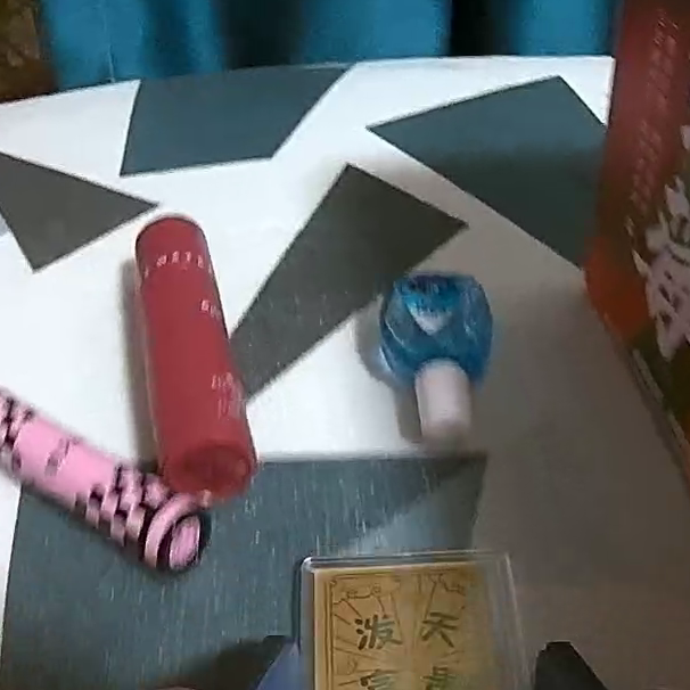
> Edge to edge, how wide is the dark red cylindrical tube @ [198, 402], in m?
0.022 m.
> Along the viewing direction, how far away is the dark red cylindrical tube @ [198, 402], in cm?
20.2 cm.
